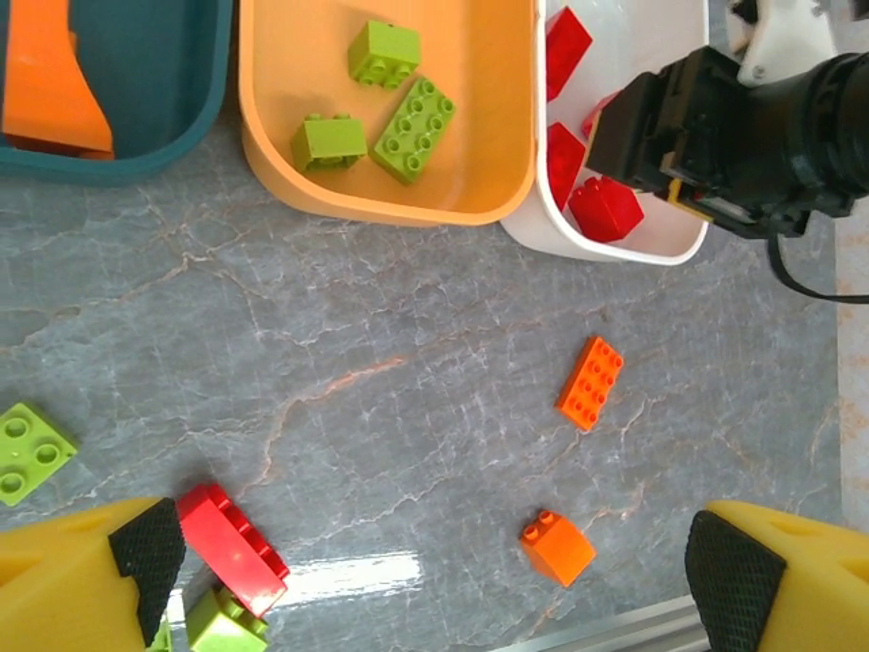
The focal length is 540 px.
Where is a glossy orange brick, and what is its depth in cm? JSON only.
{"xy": [584, 397], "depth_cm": 38.7}
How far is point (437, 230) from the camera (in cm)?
34.7
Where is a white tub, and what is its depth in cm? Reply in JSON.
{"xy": [641, 34], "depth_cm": 42.8}
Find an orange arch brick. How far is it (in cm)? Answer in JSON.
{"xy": [52, 114], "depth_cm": 22.0}
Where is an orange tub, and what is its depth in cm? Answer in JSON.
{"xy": [478, 41], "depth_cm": 35.1}
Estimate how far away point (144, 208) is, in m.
0.267
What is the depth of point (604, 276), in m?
0.417
